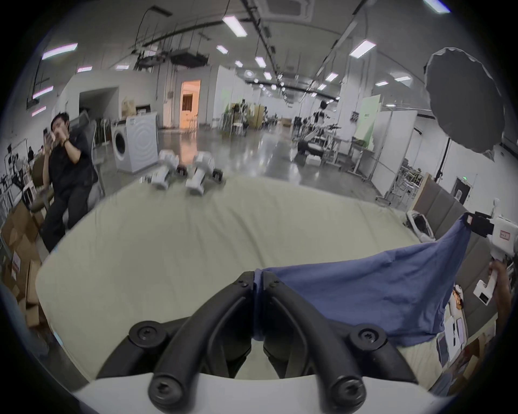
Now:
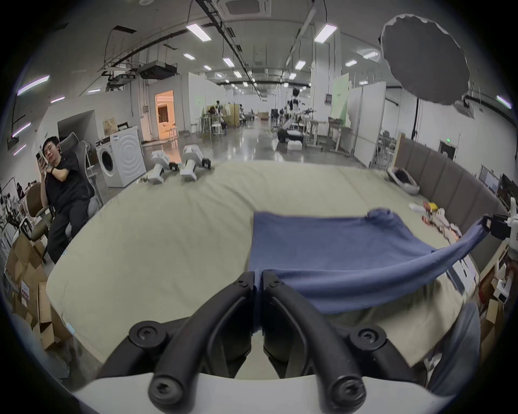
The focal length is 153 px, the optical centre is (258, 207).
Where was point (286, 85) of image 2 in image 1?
[313, 95]
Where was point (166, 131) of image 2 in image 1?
[187, 120]
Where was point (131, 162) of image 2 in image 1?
[144, 149]
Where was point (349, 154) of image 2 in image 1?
[366, 178]
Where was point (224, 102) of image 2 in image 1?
[250, 102]
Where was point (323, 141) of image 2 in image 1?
[343, 159]
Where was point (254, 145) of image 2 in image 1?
[271, 150]
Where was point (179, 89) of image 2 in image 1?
[207, 81]
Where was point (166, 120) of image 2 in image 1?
[189, 109]
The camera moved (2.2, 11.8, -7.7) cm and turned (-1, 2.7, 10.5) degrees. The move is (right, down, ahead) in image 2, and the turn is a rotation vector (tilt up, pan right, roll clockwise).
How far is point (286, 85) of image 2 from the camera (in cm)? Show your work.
In image 1: (313, 95)
Lens distortion: too large to triangulate
Depth ~ 526.1 cm
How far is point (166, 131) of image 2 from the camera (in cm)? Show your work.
In image 1: (187, 120)
Lens distortion: too large to triangulate
Depth ~ 547.4 cm
